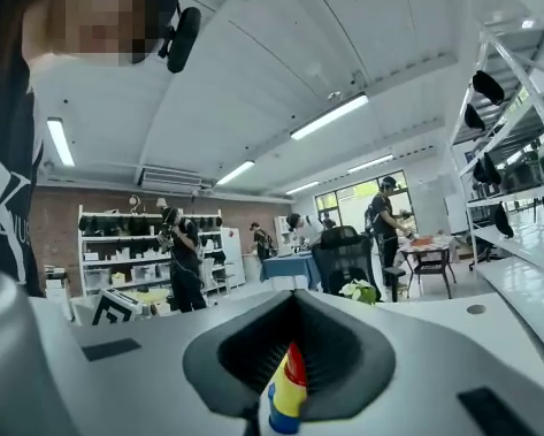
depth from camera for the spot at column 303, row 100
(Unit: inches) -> 83.3 in
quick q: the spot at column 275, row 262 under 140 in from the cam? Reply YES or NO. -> YES
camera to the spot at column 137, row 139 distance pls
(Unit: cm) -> 234.7 cm
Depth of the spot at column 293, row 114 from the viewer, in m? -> 2.395 m
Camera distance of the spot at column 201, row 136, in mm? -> 2643 mm
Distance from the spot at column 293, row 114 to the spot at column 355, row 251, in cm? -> 218.4 cm
